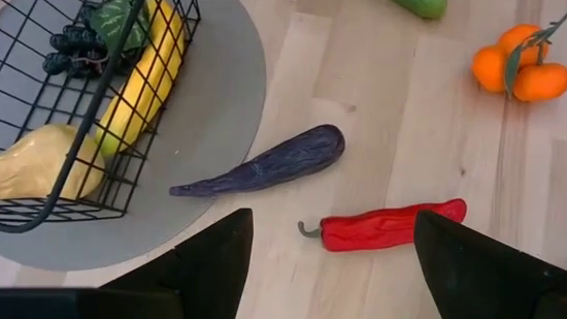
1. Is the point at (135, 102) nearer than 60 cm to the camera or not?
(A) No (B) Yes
B
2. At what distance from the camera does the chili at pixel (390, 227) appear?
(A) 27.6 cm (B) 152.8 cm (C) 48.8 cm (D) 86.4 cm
A
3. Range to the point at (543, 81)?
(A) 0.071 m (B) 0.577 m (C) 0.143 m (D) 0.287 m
D
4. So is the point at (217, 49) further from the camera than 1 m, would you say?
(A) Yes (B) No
B
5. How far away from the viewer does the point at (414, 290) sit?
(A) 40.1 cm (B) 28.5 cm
B
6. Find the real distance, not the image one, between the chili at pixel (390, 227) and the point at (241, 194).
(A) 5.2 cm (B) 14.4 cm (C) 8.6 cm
B
